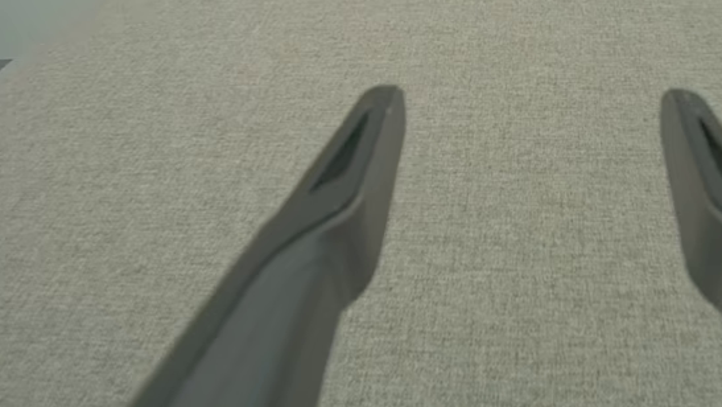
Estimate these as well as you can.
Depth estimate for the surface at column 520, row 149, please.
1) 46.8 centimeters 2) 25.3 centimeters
2) 25.3 centimeters
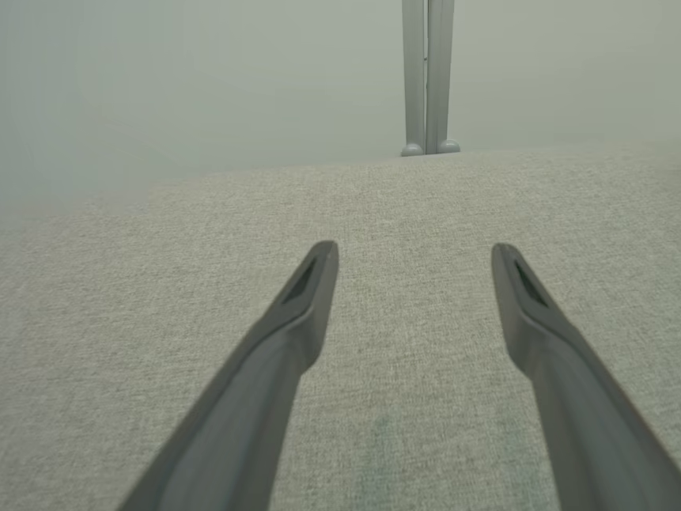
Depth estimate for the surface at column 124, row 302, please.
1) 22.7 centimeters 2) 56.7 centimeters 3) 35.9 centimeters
1) 22.7 centimeters
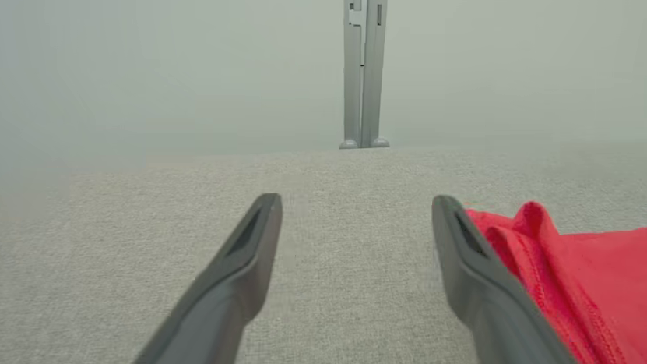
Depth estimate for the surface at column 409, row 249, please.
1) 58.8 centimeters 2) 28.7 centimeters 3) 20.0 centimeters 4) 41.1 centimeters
2) 28.7 centimeters
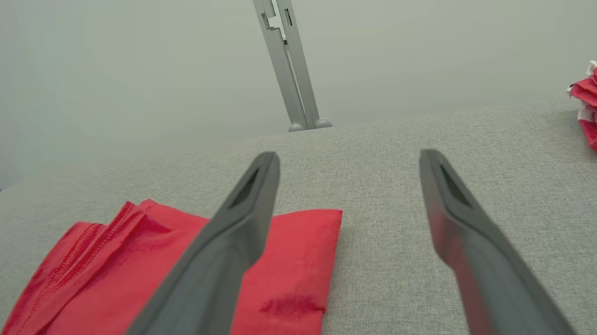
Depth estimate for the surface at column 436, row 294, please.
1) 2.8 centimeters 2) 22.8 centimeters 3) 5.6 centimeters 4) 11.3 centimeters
2) 22.8 centimeters
